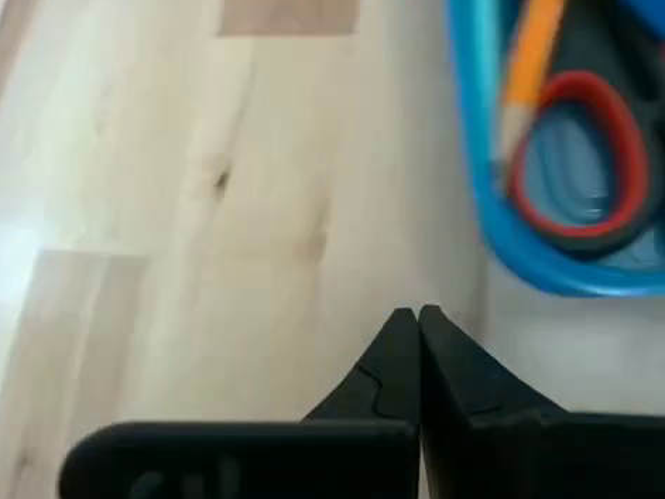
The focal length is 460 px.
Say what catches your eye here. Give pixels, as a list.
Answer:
- orange pencil (528,65)

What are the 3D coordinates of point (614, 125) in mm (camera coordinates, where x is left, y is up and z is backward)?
(-72, 32, -111)

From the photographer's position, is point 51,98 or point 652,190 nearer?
point 652,190

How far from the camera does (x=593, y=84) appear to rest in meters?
0.112

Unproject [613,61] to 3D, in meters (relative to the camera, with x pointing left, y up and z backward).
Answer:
(-0.074, 0.050, -0.115)

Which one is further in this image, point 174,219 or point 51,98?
point 51,98

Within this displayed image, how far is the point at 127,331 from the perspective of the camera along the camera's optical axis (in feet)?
0.417

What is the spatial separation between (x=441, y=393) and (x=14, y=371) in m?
0.127

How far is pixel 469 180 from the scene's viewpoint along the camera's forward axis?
12.1 centimetres

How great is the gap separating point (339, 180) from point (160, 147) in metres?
0.060

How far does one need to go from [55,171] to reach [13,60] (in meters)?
0.054

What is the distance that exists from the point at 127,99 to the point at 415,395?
0.139 m

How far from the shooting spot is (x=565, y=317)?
0.107 meters

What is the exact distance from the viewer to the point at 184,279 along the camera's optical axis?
127mm

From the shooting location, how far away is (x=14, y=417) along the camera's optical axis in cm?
13.3

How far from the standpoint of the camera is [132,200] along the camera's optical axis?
0.144 meters

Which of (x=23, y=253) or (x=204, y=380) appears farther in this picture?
(x=23, y=253)

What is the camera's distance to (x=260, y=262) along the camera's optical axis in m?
0.127
